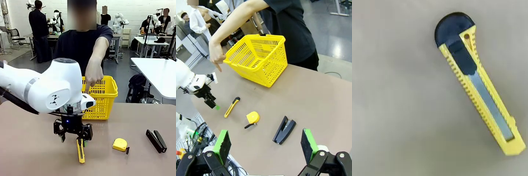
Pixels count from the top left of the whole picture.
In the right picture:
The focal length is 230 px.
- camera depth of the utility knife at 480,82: 20.1 centimeters
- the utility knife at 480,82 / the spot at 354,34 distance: 12.9 centimeters
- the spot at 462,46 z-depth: 19.3 centimeters
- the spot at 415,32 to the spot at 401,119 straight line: 8.5 centimeters
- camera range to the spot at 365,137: 23.4 centimeters
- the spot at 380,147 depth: 23.4 centimeters
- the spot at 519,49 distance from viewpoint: 20.0 centimeters
